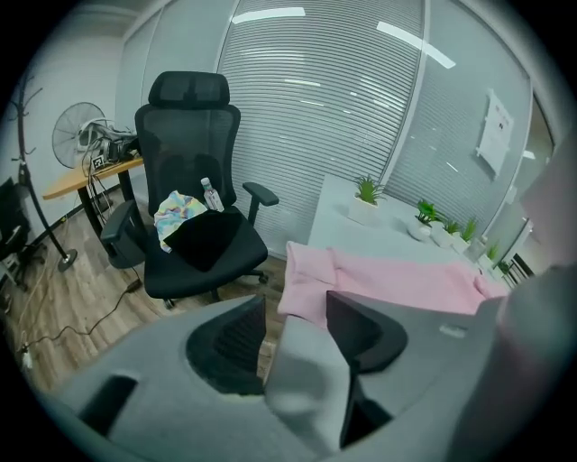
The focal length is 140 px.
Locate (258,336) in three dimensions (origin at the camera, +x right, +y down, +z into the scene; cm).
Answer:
(-2.4, 7.5, 7.8)

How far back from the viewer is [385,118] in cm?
47.0

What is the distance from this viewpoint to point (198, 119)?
448mm

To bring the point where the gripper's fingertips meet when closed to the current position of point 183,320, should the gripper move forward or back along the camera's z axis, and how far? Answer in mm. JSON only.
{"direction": "back", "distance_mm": 64}

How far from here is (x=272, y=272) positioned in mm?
1016

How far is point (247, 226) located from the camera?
0.656 m

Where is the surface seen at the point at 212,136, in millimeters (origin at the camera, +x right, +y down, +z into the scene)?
(-391, -444, 528)

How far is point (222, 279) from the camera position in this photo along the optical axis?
1.476 ft

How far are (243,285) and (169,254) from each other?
56.0 cm

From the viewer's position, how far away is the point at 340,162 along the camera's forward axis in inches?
25.54

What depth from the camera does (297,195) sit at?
0.804 metres

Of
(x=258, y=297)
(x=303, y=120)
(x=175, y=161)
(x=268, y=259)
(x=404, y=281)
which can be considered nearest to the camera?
(x=258, y=297)

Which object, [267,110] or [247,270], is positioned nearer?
[247,270]

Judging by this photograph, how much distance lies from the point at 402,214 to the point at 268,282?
89.0 cm

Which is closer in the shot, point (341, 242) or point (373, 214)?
point (341, 242)

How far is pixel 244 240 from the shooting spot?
22.83 inches

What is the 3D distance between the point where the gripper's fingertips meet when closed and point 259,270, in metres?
0.866

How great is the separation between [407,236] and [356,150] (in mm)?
531

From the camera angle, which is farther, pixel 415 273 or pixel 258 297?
pixel 415 273

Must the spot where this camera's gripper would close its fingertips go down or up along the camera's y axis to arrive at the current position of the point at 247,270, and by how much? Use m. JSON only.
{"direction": "down", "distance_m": 0.118}

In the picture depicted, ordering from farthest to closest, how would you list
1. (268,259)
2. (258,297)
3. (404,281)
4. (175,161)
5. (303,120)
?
(268,259)
(303,120)
(175,161)
(404,281)
(258,297)

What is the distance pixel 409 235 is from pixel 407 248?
8.3cm

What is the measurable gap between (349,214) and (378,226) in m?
0.076

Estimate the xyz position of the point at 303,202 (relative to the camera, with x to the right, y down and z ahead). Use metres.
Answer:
(0.062, -0.158, 0.821)

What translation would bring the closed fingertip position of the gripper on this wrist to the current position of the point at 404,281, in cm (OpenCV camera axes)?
(14.5, 1.9, 4.0)

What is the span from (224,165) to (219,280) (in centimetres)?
56.4

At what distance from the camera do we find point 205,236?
1.705 ft
